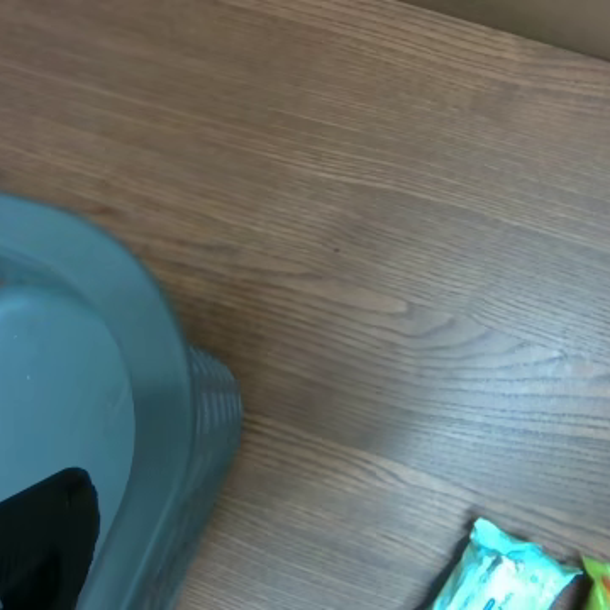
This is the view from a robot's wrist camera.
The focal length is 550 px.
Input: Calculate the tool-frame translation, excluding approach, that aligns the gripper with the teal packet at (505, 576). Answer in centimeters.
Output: Right 9.0 cm, down 27.0 cm
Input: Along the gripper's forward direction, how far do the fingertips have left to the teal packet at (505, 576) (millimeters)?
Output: 193 mm
